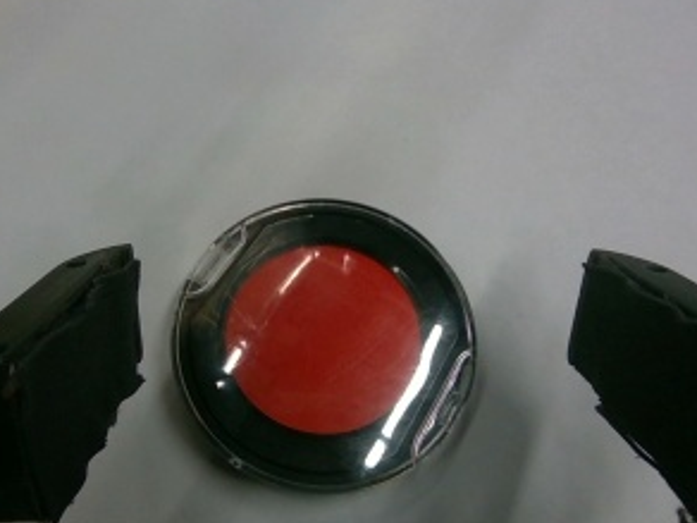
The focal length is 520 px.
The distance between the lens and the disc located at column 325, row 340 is 0.11 m.
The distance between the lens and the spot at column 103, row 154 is 0.13 m.
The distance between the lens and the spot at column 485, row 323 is 0.12 m.
